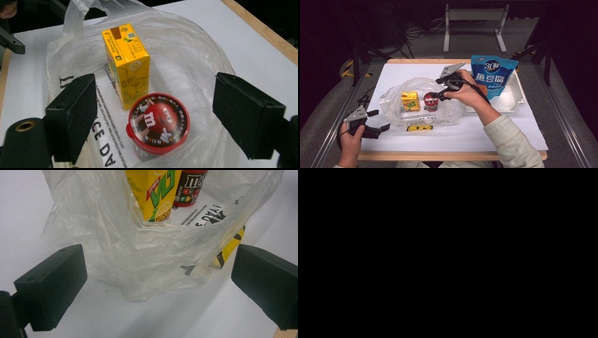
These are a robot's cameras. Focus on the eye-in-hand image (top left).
Would you mind estimating how wide the tub near 158,123 is? Answer: 6.2 cm
What's the camera depth reading for the tub near 158,123? Answer: 18.1 cm
